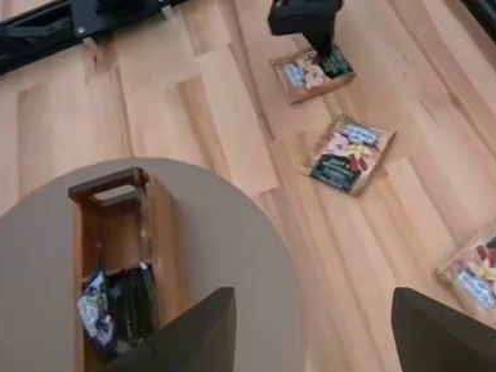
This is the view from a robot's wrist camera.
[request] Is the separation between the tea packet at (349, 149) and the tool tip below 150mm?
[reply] No
